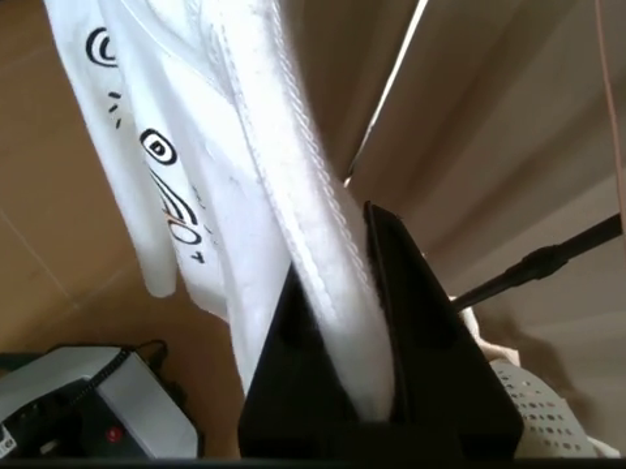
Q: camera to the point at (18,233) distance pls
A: 1.244 m
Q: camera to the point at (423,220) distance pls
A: 1.145 m
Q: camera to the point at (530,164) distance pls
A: 0.799 m
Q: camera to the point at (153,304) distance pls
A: 1.231 m
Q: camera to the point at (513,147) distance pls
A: 0.791 m
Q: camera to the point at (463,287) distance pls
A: 1.193 m
